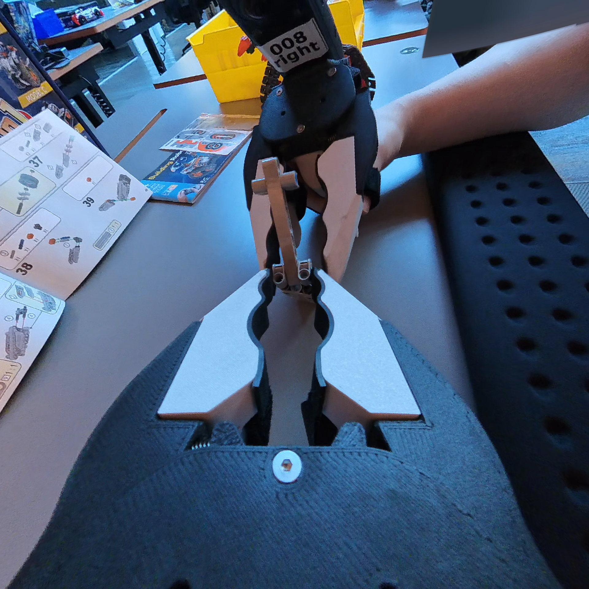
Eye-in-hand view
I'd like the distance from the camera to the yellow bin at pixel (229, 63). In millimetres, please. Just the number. 453
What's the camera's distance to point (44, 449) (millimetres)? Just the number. 186
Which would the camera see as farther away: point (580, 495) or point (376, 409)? point (580, 495)
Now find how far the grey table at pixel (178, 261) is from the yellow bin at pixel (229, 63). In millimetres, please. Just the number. 425
